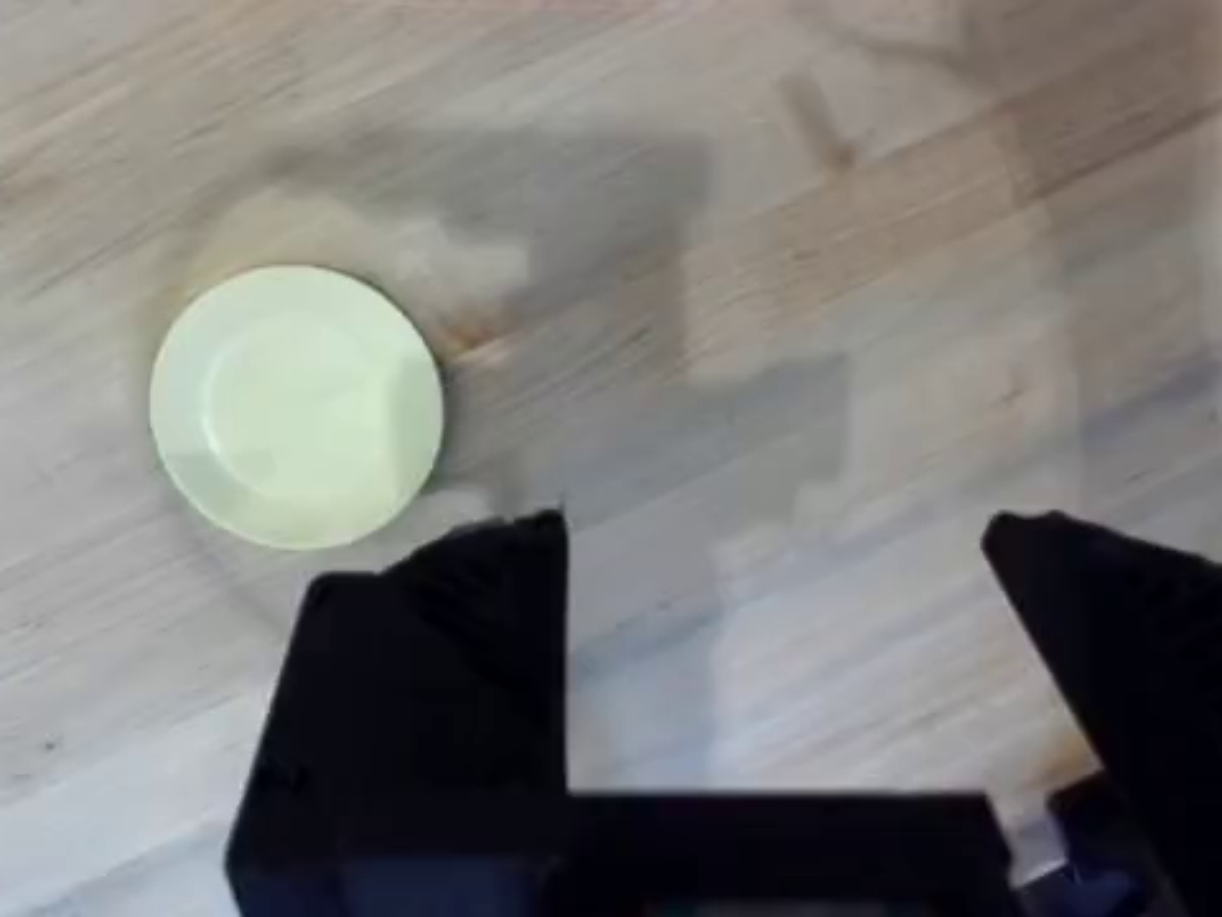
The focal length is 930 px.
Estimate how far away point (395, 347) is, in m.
0.373
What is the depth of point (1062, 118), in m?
0.392
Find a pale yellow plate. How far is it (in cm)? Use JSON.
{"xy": [296, 378], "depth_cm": 37.4}
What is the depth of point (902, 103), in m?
0.384
